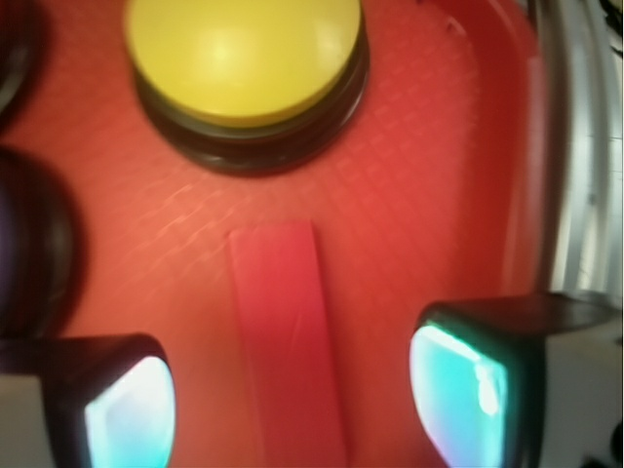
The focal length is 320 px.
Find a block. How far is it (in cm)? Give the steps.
Position in the image: (287, 342)
Edge pixels: (246, 354), (329, 341)
Apparent size = sqrt((329 - 246)^2 + (354 - 341)^2) = 84 px
True size ≈ 2.8 cm
Depth = focal length * true size / apparent size = 320 * 2.8 / 84 = 10.7 cm
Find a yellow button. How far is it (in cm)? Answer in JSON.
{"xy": [242, 58], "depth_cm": 9.0}
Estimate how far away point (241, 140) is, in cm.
10.1
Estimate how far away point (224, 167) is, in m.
0.114
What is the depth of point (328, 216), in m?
0.121
